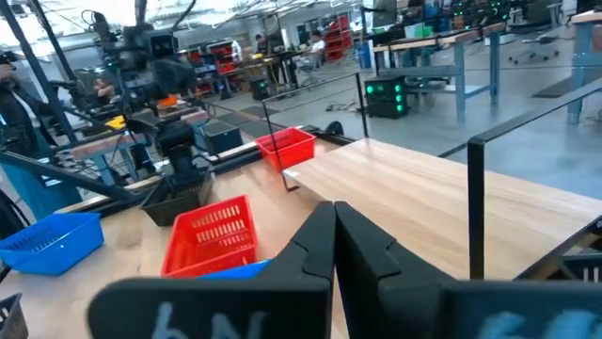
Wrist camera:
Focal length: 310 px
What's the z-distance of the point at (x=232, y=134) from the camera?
Its depth is about 231.5 centimetres.
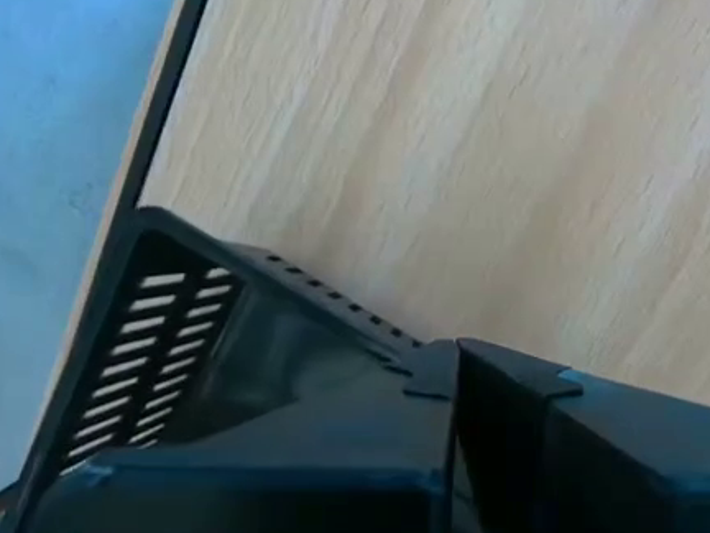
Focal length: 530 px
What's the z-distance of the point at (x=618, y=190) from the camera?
Its depth is about 20.9 centimetres.
